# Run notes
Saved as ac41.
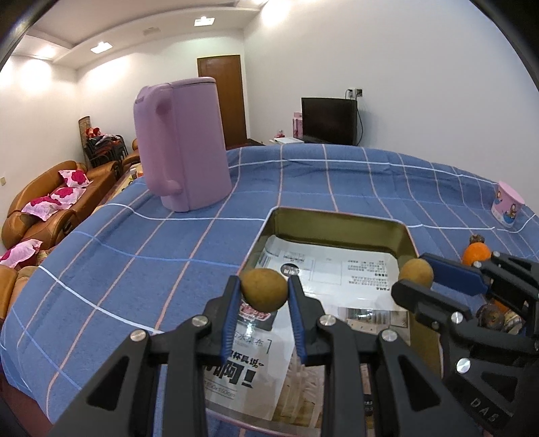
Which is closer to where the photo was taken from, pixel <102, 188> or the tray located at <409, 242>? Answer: tray located at <409, 242>
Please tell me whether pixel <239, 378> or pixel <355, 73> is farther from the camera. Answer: pixel <355, 73>
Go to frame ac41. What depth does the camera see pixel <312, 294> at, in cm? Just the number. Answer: 17.9
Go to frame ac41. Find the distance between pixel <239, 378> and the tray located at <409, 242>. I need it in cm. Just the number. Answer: 19.0
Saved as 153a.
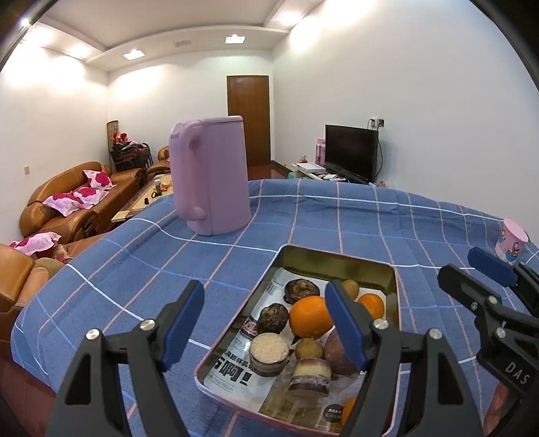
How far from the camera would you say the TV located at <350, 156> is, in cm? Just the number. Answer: 168.8
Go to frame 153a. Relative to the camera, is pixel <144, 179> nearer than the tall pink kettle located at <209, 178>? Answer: No.
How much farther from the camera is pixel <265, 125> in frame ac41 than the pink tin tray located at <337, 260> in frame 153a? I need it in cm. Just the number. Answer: 304.7
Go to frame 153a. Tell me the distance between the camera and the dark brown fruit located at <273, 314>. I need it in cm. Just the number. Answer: 18.0
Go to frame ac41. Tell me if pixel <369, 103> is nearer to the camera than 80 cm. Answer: No.
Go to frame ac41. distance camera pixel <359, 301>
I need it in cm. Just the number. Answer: 16.8
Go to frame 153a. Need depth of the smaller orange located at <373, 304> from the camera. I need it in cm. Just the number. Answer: 18.8
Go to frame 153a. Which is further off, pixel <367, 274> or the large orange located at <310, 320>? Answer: pixel <367, 274>
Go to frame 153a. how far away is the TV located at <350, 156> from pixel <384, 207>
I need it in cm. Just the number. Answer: 153.4
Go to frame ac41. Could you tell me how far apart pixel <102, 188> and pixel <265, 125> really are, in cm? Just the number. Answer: 278.7
